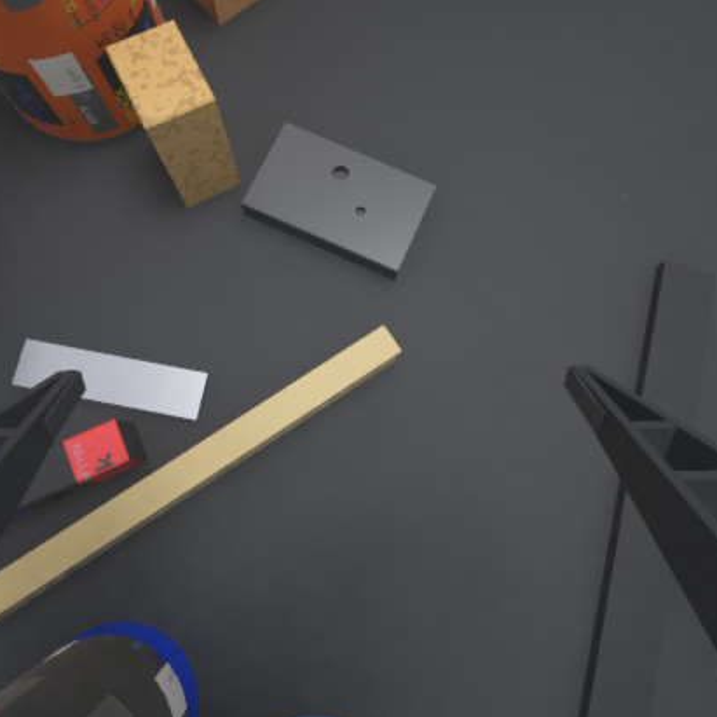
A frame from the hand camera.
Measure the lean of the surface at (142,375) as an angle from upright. Approximately 90 deg
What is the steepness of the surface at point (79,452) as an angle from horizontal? Approximately 0 deg
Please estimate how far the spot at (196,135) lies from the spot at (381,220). Approximately 3.0 in
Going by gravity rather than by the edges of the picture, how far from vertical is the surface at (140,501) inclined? Approximately 90 deg
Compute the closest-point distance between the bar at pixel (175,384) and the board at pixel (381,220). Approximately 2.7 in
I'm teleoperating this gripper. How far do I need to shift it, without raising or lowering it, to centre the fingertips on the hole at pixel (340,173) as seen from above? Approximately 4.0 in
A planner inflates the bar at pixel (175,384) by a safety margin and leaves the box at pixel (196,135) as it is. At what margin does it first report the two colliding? Approximately 2.7 in
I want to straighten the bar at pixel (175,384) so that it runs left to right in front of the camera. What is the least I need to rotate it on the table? Approximately 10 deg
